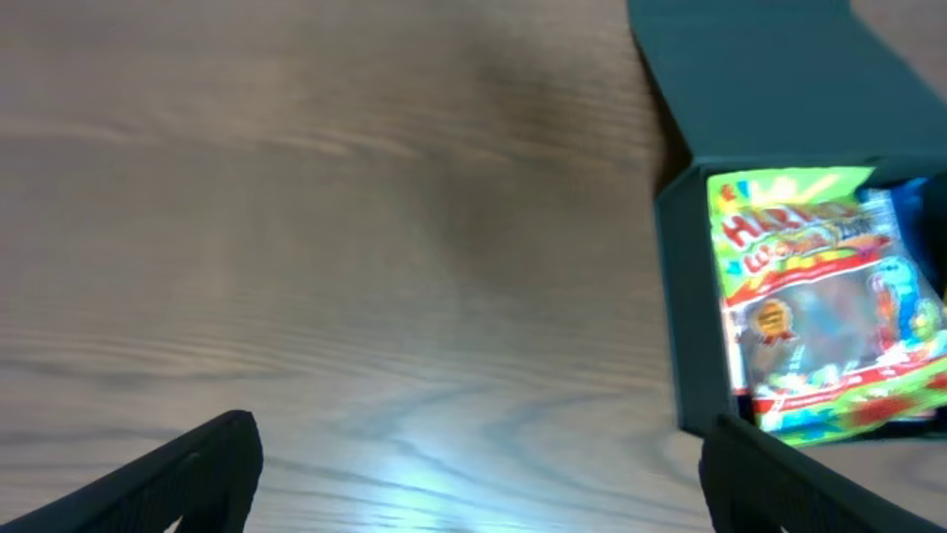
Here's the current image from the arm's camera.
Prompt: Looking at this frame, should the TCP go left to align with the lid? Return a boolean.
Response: False

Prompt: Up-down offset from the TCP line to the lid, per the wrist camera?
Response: Up 39 millimetres

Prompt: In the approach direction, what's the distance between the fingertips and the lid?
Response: 312 millimetres

